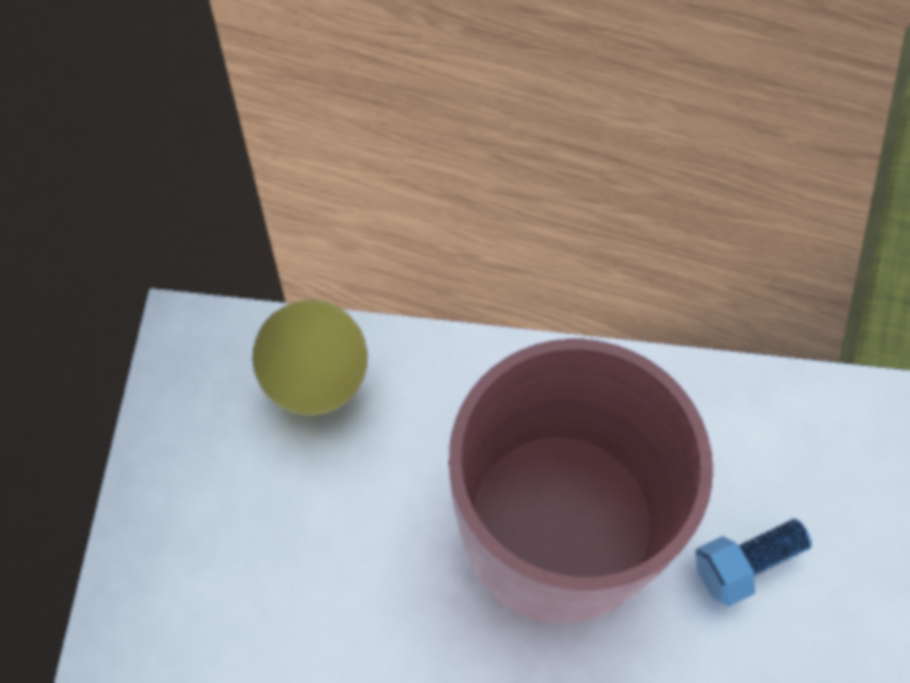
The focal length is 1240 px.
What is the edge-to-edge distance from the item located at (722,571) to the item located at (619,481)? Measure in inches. around 0.5 inches
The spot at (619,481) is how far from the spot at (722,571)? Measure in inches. around 1.8 inches
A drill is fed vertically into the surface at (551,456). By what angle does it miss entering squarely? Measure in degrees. around 0 deg
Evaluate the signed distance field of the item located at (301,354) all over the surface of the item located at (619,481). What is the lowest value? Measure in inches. around 1.8 inches
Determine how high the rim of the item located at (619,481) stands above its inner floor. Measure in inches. around 2.5 inches
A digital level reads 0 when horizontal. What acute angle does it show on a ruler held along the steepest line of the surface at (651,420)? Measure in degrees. around 86 deg
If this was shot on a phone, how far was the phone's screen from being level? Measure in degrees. around 24 deg
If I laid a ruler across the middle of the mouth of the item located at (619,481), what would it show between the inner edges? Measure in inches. around 2.7 inches
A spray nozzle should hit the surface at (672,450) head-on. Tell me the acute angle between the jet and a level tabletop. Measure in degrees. around 4 deg
